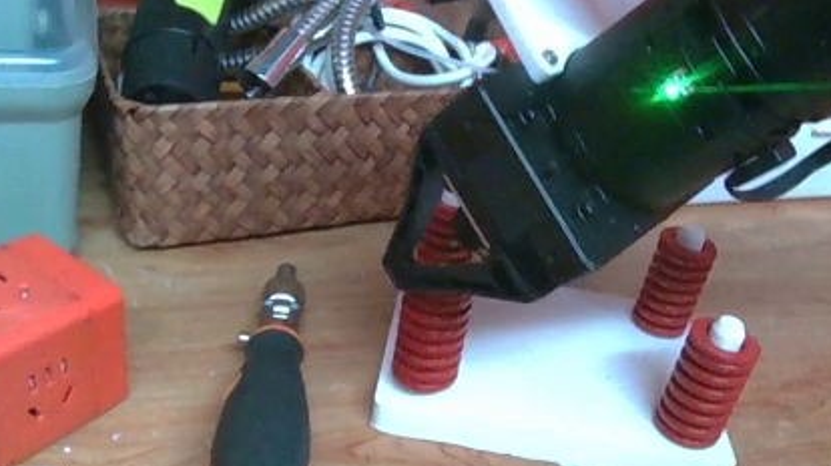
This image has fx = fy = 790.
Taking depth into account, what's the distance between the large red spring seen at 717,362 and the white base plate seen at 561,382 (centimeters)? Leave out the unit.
7.6
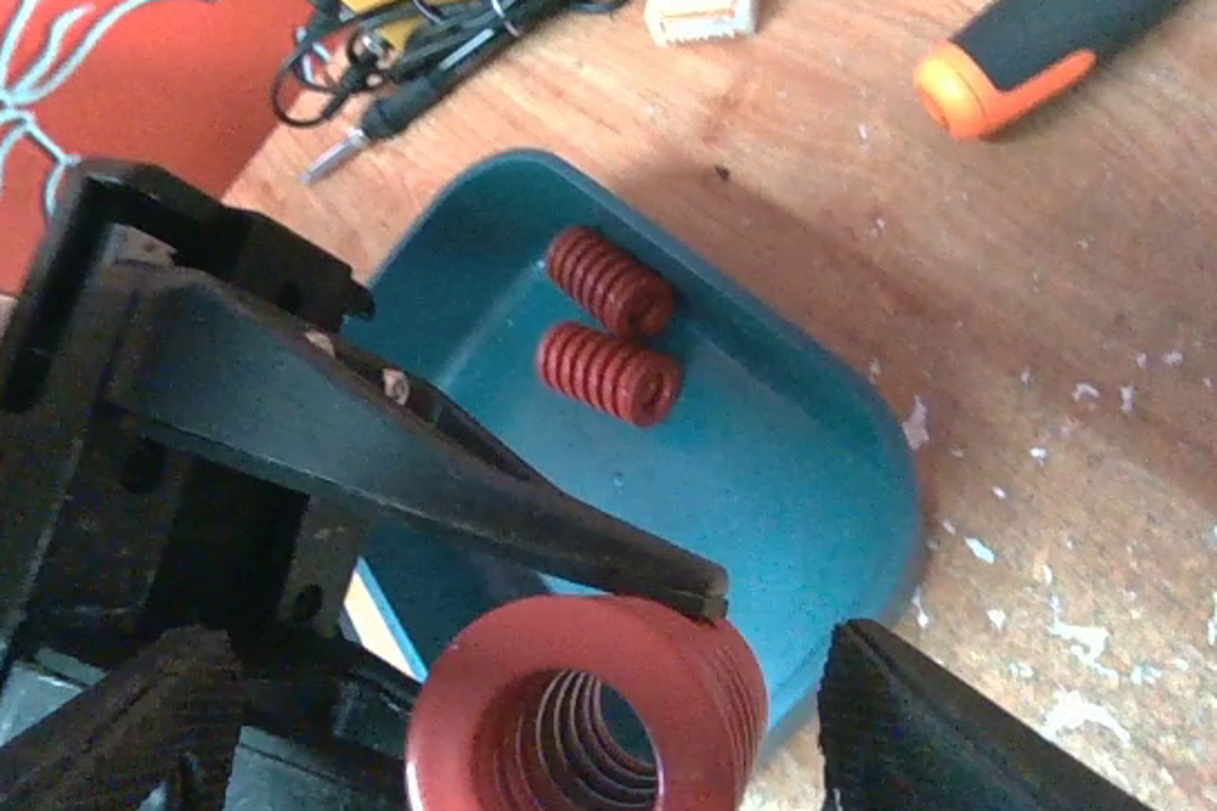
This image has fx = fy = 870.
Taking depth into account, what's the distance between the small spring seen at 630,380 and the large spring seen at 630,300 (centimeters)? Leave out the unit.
3.6
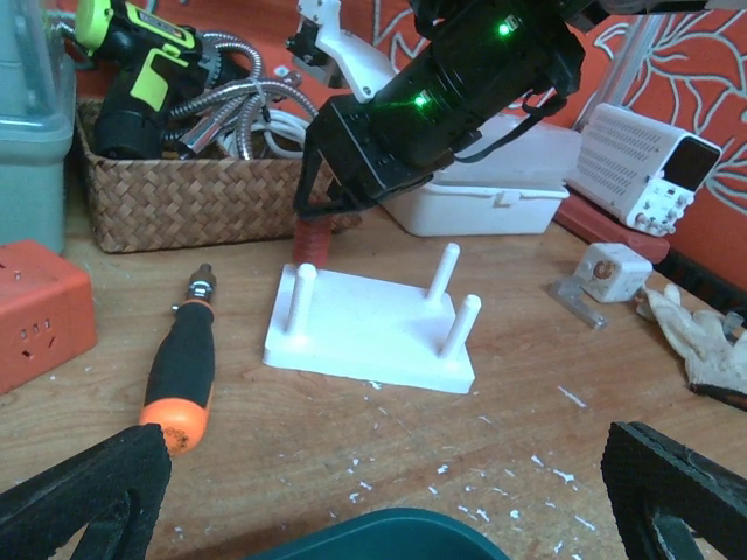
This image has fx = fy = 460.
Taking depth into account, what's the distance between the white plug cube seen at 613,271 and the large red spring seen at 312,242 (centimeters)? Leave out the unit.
35.6
